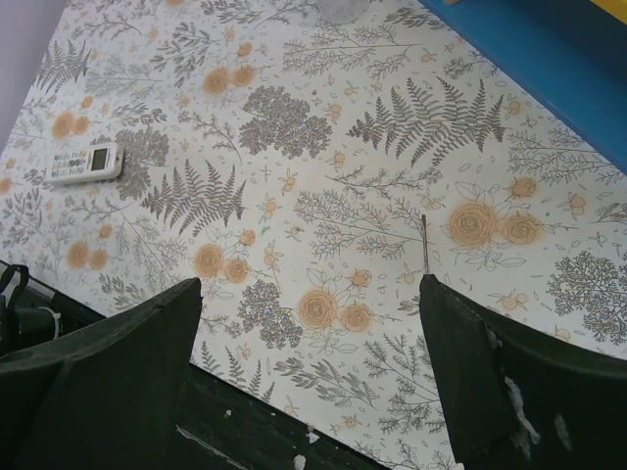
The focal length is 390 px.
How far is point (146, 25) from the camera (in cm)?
57.1
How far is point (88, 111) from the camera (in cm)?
57.7
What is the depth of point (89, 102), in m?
0.58
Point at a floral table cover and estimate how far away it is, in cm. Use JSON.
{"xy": [323, 59], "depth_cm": 45.1}
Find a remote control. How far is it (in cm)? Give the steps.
Pixel: (85, 163)
Opposite edges: (82, 147), (86, 182)
Apparent span = √((86 − 82)² + (182 − 147)²) = 35 px
True span ≈ 5.0 cm
Depth = focal length × true span / apparent span = 390 × 5.0 / 35 = 55.7 cm
